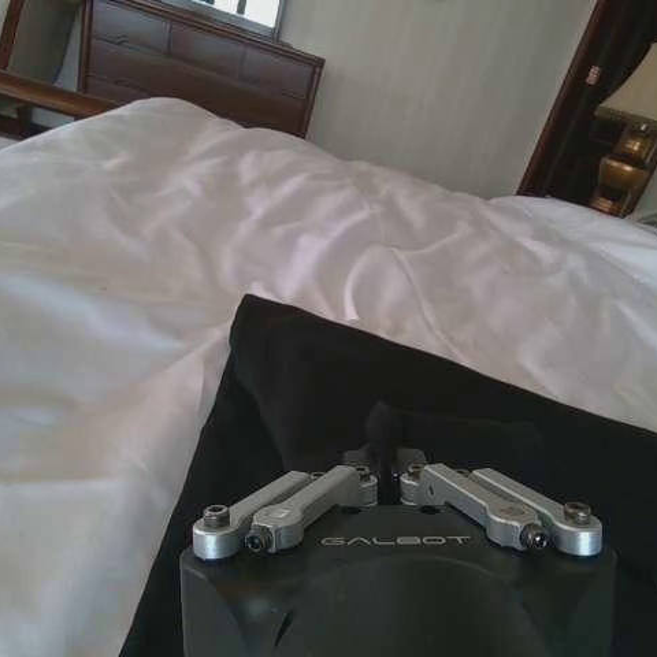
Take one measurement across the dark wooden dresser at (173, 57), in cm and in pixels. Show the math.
Actual size ≈ 113.2 cm
Edge pixels: (82, 40), (316, 84)
Apparent size = √((316 - 82)² + (84 - 40)²) = 238 px
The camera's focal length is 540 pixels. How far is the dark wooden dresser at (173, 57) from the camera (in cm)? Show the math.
Distance from the camera = focal length · actual size / apparent size = 540 · 113.2 / 238 = 256.8 cm
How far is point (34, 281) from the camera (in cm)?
33.7
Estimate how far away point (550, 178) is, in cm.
361.4
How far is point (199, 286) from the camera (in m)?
0.470
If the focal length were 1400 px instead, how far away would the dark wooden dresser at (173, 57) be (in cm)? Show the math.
Distance from the camera = focal length · actual size / apparent size = 1400 · 113.2 / 238 = 665.9 cm
